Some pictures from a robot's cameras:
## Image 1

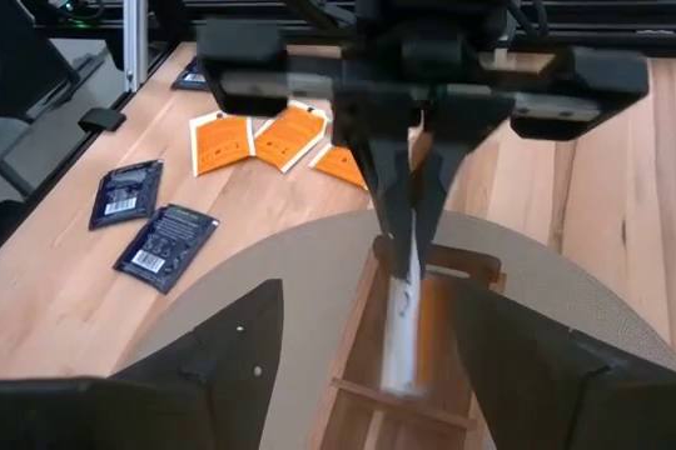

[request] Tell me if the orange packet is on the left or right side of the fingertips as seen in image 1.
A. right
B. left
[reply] B
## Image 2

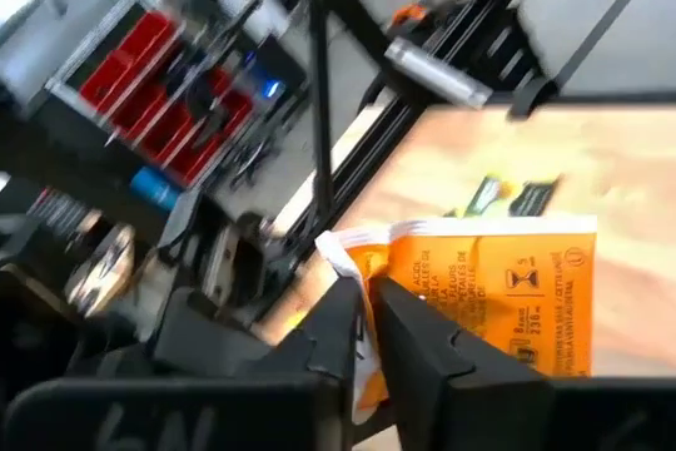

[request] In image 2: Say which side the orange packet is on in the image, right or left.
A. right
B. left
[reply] A
